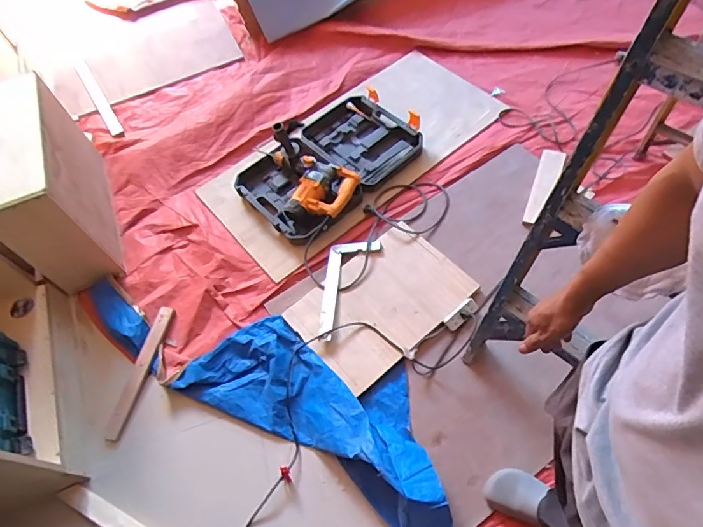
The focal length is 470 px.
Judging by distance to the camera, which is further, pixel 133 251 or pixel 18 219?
pixel 133 251

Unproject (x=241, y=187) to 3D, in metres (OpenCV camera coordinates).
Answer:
(-0.368, -0.258, 1.625)

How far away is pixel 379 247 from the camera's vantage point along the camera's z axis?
1469 mm

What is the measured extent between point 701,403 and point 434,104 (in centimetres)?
163.5

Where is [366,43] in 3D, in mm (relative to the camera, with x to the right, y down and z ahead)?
(71, -965, 2060)

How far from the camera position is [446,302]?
4.407ft

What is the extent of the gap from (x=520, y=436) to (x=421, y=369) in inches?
11.97

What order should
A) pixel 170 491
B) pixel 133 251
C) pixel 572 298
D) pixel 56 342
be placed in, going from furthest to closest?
pixel 133 251
pixel 56 342
pixel 170 491
pixel 572 298

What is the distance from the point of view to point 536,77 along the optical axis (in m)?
1.767

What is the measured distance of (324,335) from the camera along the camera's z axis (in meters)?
1.326

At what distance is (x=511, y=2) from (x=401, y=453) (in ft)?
6.339

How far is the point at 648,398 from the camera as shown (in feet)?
0.944

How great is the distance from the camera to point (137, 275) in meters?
1.575

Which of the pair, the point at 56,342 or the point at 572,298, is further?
the point at 56,342

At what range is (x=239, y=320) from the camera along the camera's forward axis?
1.449 m

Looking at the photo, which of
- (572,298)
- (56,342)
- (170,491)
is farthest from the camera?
(56,342)

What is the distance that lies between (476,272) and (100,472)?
3.762 ft

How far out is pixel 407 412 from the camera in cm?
123.5

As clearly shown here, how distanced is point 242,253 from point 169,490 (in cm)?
70.4

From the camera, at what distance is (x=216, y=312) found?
147.4 cm

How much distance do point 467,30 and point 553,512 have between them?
1.849m

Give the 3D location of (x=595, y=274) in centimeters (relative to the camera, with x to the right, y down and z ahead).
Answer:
(30.1, 1.4, 55.1)

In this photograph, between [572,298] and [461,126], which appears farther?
[461,126]
